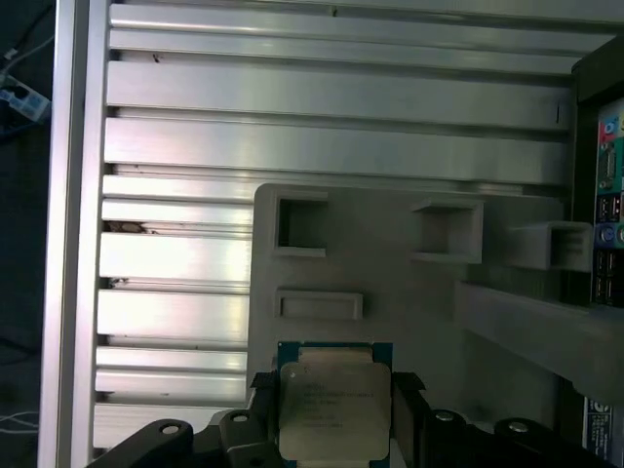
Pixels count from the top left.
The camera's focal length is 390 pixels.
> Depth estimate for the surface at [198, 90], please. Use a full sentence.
The surface at [198, 90] sits 26.6cm from the camera.
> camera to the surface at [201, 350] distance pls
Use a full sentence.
The surface at [201, 350] is at a depth of 26.8cm.
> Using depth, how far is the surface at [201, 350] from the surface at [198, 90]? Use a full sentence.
The real-world distance between the surface at [201, 350] and the surface at [198, 90] is approximately 18.1cm.
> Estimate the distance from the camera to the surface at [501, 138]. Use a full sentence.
The surface at [501, 138] has a depth from the camera of 27.5cm.
